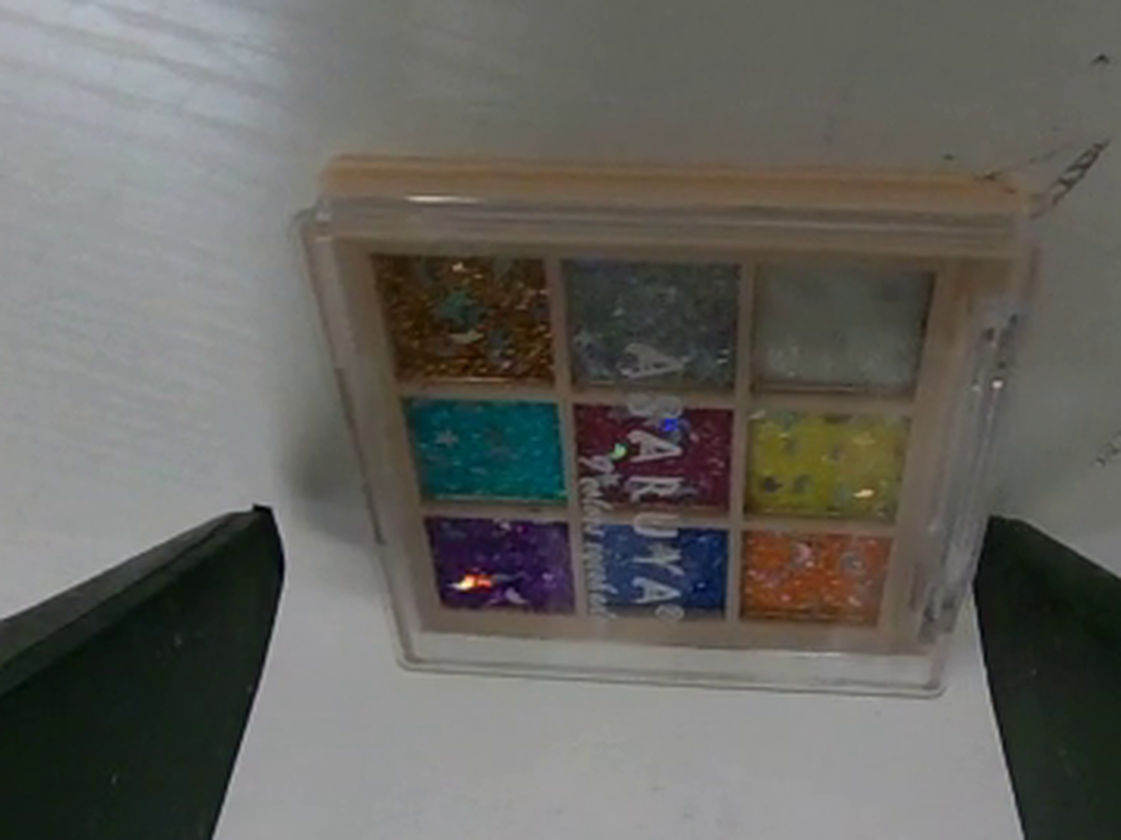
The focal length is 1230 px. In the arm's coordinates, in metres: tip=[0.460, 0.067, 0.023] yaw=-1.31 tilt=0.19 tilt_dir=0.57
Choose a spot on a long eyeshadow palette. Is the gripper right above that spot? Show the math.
Long eyeshadow palette: at (672, 410)
Going straight down, the gripper lands at: (620, 536)
Offset right in the image: about 0.007 m
Offset up in the image: about 0.021 m
Image right, in the arm's axes = (cos(yaw), sin(yaw)) = (cos(-1.31), sin(-1.31)) = (0.258, -0.966)
Image up, in the arm's axes = (-sin(yaw), cos(yaw)) = (0.966, 0.258)
Move = offset right * image right + offset up * image up = 0.007 * (0.258, -0.966) + 0.021 * (0.966, 0.258) = (0.022, -0.001) m
New position = tip + move = (0.460, 0.067) + (0.022, -0.001) = (0.482, 0.066) m
Length of the move = sqrt(0.022^2 + (-0.001)^2) = 0.022 m
Lined up (within 0.02 m)? 0.022 >= 0.02, so no
